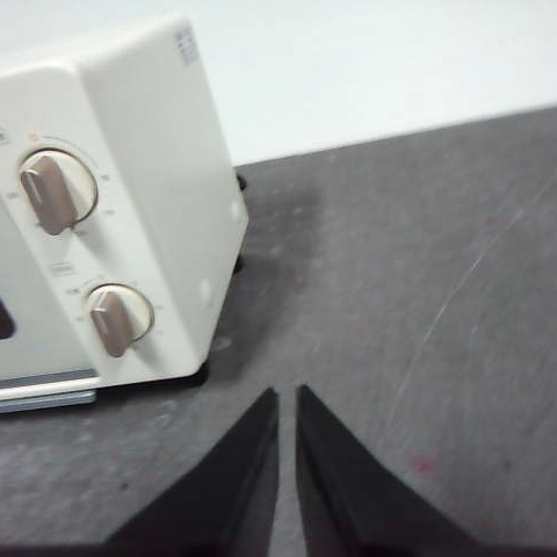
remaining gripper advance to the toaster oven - 0.142 meters
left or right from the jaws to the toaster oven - left
